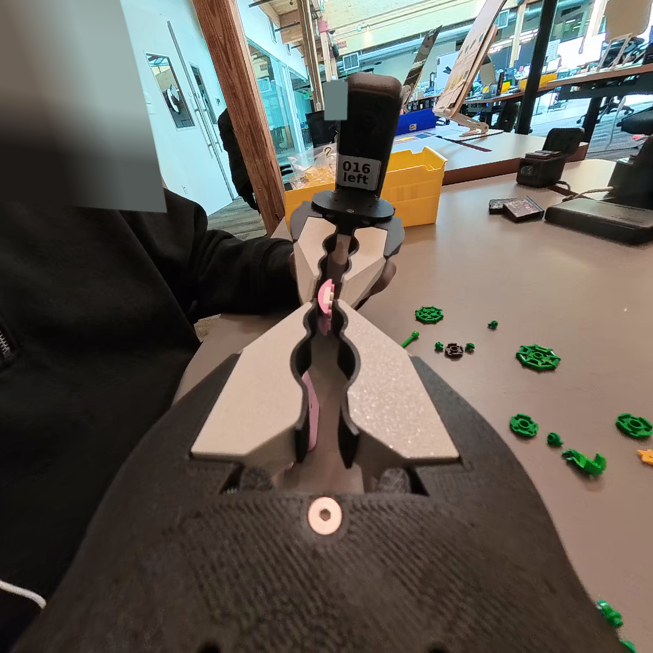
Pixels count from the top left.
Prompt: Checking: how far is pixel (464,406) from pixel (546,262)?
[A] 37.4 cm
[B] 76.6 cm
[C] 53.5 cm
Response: A

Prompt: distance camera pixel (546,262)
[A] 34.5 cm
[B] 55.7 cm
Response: A

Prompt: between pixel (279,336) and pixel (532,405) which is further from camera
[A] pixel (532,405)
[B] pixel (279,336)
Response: A

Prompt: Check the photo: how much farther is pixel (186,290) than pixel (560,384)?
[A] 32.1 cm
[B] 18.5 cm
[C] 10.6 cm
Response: B

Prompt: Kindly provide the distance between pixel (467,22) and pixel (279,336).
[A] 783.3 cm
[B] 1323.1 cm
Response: A

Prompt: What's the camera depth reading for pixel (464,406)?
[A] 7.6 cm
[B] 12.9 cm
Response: A

